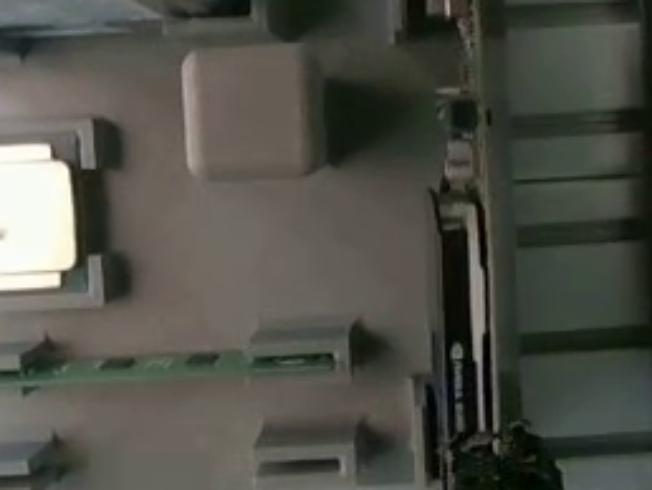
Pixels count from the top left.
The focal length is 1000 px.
### checking depth order, pixel x=46, y=6 or pixel x=16, y=246 nearer the camera?
pixel x=46, y=6

### checking depth order, pixel x=44, y=420 or pixel x=274, y=61 nearer the camera?
pixel x=274, y=61

### Pixel x=612, y=400 to pixel x=16, y=246, how far? I need it in inches. Just the number.
9

